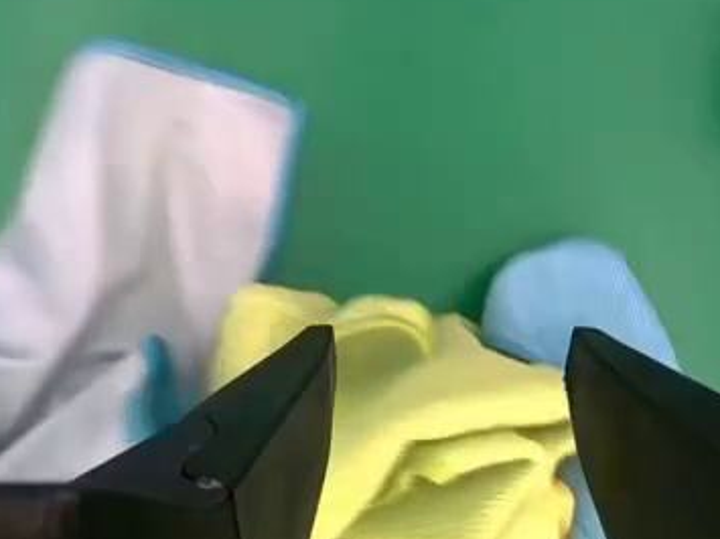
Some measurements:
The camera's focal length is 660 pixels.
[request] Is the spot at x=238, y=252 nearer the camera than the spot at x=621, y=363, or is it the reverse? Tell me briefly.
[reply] The spot at x=621, y=363 is the nearer one.
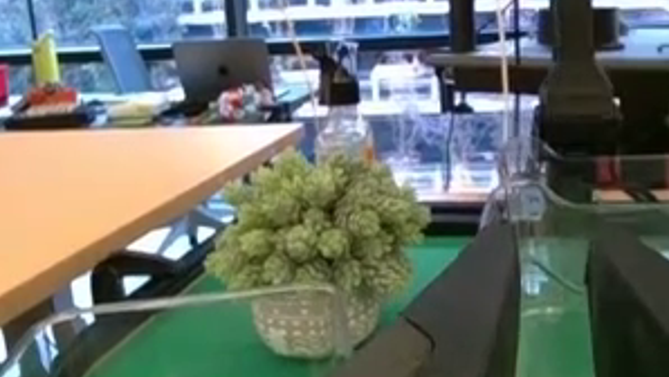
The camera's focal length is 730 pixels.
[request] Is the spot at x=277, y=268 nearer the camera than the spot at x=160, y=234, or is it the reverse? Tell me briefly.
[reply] The spot at x=277, y=268 is the nearer one.
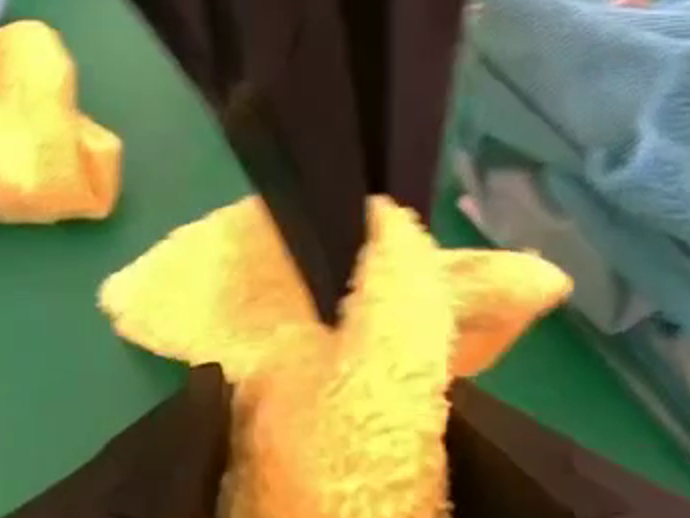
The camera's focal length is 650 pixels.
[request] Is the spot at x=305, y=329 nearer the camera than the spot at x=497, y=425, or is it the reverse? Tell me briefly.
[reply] The spot at x=497, y=425 is the nearer one.
